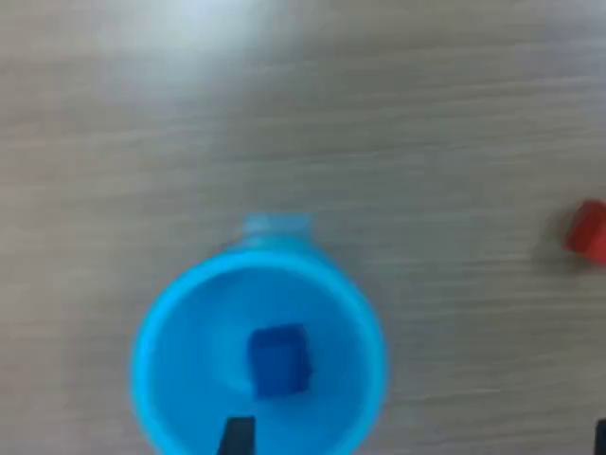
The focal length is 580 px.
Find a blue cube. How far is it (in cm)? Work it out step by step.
Location: (278, 355)
Edge pixels: (274, 327), (285, 395)
Span in pixels = √((285 − 274)² + (395 − 327)²) = 69 px
Real span ≈ 3.4 cm
Distance = focal length × real span / span in pixels = 580 × 3.4 / 69 = 28.6 cm
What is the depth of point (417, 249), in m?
0.29
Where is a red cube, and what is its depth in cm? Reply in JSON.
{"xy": [585, 241], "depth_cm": 27.2}
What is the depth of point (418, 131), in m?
0.28
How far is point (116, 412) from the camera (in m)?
0.31
